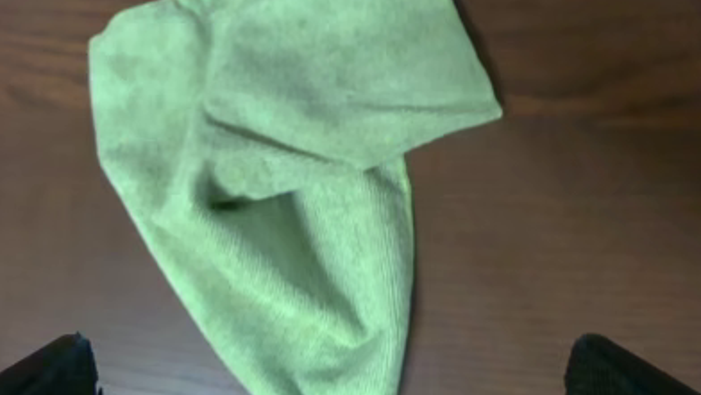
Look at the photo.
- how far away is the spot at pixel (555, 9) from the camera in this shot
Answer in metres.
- About 0.319 metres.
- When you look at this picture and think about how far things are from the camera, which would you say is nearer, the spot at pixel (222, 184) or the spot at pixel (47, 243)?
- The spot at pixel (222, 184).
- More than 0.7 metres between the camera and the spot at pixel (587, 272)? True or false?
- False.
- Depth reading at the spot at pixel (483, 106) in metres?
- About 0.299 metres.
